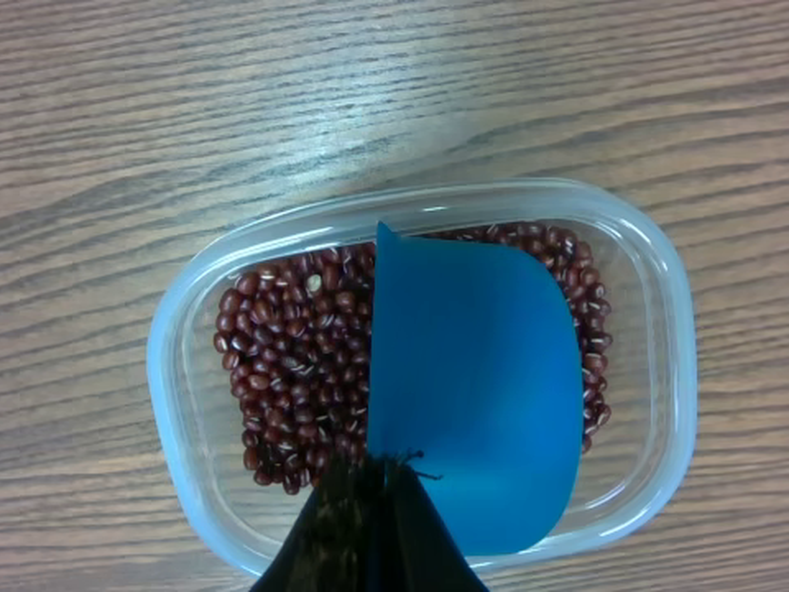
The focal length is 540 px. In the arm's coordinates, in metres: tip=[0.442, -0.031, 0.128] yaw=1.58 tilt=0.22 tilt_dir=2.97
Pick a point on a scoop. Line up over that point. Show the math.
Scoop: pixel (477, 360)
Spot straight below the gripper: (373, 333)
Offset right in the image: about 0.020 m
Offset up in the image: about 0.017 m, ignoring height (the point only appears below the landing spot because of the viewpoint)
Image right, in the arm's axes = (cos(yaw), sin(yaw)) = (cos(1.58), sin(1.58)) = (-0.009, 1.000)
Image up, in the arm's axes = (-sin(yaw), cos(yaw)) = (-1.000, -0.009)
Move = offset right * image right + offset up * image up = 0.020 * (-0.009, 1.000) + 0.017 * (-1.000, -0.009) = (-0.017, 0.020) m
Goal = tip + move = (0.442, -0.031) + (-0.017, 0.020) = (0.425, -0.011) m
Length of the move = sqrt((-0.017)^2 + 0.020^2) = 0.026 m
Already lined up (within 0.02 m)? 0.026 >= 0.02, so no
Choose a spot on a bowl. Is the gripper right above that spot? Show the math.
Bowl: pixel (572, 204)
Spot straight below the gripper: (373, 333)
Offset right in the image: about 0.053 m
Offset up in the image: about 0.048 m
Image right, in the arm's axes = (cos(yaw), sin(yaw)) = (cos(1.58), sin(1.58)) = (-0.009, 1.000)
Image up, in the arm's axes = (-sin(yaw), cos(yaw)) = (-1.000, -0.009)
Move = offset right * image right + offset up * image up = 0.053 * (-0.009, 1.000) + 0.048 * (-1.000, -0.009) = (-0.048, 0.053) m
Goal = tip + move = (0.442, -0.031) + (-0.048, 0.053) = (0.394, 0.022) m
Length of the move = sqrt((-0.048)^2 + 0.053^2) = 0.072 m
Lined up (within 0.02 m)? 0.072 >= 0.02, so no
